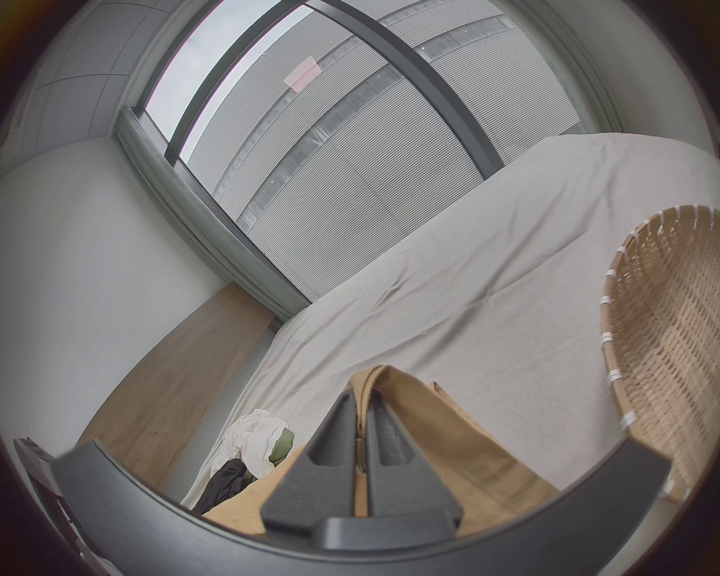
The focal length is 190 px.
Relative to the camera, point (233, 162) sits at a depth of 986 mm.
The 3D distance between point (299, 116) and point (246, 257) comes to 882 mm.
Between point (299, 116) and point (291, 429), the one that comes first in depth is point (291, 429).
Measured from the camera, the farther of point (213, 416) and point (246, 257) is point (246, 257).
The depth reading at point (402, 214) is 1013 mm.
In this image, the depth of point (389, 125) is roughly 823 mm.
